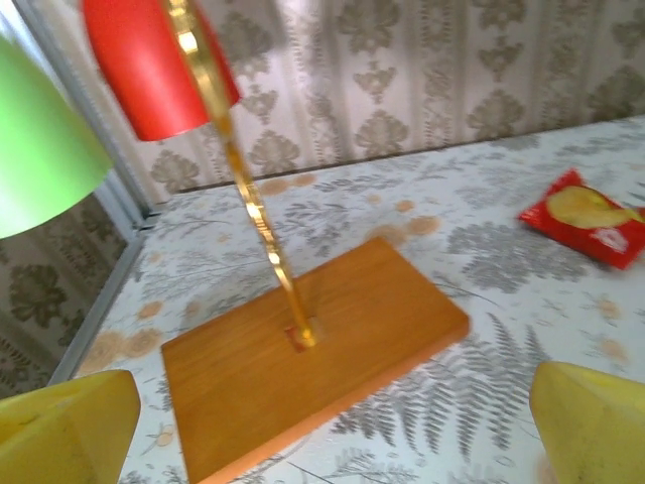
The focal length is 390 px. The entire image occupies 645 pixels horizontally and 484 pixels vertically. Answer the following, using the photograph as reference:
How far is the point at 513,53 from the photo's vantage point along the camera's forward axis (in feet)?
1.440

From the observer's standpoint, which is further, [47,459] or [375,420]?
[375,420]

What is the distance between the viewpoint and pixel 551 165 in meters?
0.426

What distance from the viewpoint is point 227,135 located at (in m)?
0.189

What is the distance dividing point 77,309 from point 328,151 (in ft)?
1.171

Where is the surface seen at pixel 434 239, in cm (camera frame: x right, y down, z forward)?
(10.4, -0.3, 37.4)

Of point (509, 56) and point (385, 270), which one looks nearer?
point (385, 270)

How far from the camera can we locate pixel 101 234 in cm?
51.1

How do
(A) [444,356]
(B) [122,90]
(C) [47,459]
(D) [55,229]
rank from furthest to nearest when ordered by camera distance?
(D) [55,229] > (A) [444,356] > (B) [122,90] > (C) [47,459]

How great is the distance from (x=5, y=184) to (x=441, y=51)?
0.424 metres

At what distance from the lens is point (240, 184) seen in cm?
22.9

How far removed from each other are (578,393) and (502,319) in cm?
23.7

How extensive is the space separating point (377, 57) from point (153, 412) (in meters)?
0.415

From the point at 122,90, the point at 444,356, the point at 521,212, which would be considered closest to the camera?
the point at 122,90

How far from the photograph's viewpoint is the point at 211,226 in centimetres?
46.4

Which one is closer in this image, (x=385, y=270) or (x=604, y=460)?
(x=604, y=460)

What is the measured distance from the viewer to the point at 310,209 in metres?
0.452

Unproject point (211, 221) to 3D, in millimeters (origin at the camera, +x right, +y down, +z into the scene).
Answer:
(-139, -26, 474)

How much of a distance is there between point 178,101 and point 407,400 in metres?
0.241

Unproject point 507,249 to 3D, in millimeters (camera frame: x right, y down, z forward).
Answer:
(161, 6, 346)

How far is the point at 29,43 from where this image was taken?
40.8cm

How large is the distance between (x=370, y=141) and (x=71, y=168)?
37.6 centimetres

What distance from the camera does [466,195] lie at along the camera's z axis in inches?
16.39
